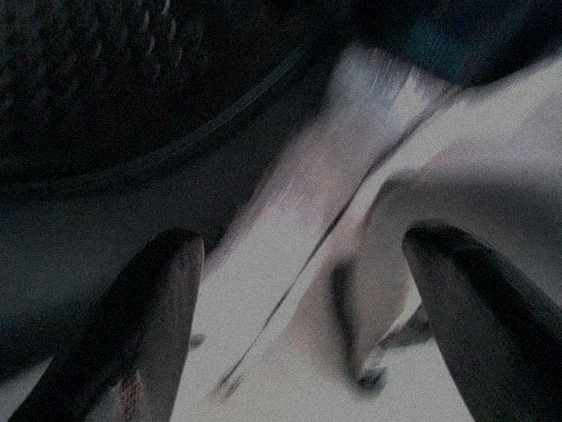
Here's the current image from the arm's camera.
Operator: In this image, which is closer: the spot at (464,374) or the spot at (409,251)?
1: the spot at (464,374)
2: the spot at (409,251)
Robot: 1
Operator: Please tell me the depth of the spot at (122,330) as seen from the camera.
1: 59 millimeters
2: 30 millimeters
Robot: 1
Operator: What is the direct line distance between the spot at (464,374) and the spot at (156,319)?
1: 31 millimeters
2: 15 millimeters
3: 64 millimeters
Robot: 3
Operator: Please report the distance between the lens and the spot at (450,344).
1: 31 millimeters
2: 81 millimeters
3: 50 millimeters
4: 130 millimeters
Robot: 2
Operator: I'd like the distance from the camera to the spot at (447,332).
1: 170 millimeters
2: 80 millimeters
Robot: 2
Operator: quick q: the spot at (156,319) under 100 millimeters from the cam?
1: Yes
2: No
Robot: 1
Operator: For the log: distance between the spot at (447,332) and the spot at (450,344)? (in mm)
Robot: 3 millimeters
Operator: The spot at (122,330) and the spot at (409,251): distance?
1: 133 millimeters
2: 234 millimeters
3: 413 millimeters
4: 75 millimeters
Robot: 4
